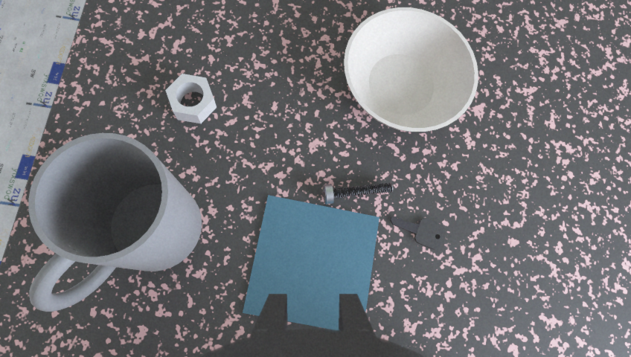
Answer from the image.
[request] What is the projected distance from the fingertips to the tile at (x=311, y=259) along the approach direction?
[reply] ~17.3 cm
[request] Tell me the sideways offset of the bowl at (x=411, y=69) relative to the end effector.
[reply] 8.3 cm to the right
[request] Determine which is closer to the fingertips between the nut at (x=186, y=88) and the bolt at (x=353, y=191).
[reply] the bolt
[request] What left-right shift would put the TCP in line with the mug at (x=107, y=214)?
[reply] 14.6 cm to the left
[request] how far sideways is the tile at (x=311, y=259) from the tool tip
[reply] 0.2 cm to the left
[request] Does the TCP fall short of the bowl at (x=411, y=69) after 60 cm along its heading?
[reply] no
